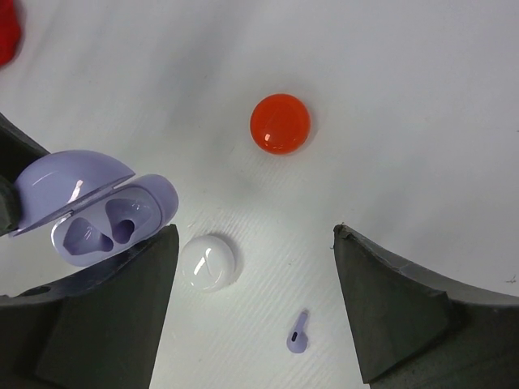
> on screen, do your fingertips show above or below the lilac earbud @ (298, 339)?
In the picture, the fingertips are above the lilac earbud @ (298, 339).
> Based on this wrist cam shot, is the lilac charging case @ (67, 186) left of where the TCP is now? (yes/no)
yes
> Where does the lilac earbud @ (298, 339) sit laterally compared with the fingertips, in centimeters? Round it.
3 centimeters right, approximately.
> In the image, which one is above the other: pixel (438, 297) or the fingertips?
In the image, the fingertips are above pixel (438, 297).
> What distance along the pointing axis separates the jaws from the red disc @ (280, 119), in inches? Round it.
5 inches ahead.
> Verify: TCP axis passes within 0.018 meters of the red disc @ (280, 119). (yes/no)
no
